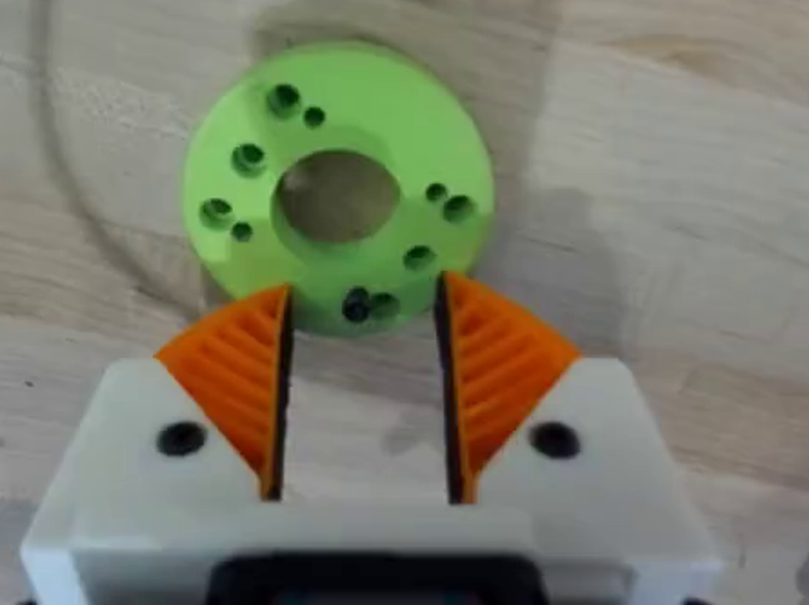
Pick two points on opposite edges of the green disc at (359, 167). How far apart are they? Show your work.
Actual size ≈ 8.8 cm
Edge pixels: (232, 295), (443, 84)
Size in the image = sqrt((443 - 232)^2 + (295 - 84)^2) = 298 px
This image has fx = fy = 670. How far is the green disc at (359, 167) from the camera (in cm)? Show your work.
Depth = focal length * actual size / size in the image = 670 * 8.8 / 298 = 19.8 cm
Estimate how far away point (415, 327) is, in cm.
23.5
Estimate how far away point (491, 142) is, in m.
0.202
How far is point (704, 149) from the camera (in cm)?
20.4
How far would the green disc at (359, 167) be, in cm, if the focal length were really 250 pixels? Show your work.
Depth = focal length * actual size / size in the image = 250 * 8.8 / 298 = 7.4 cm
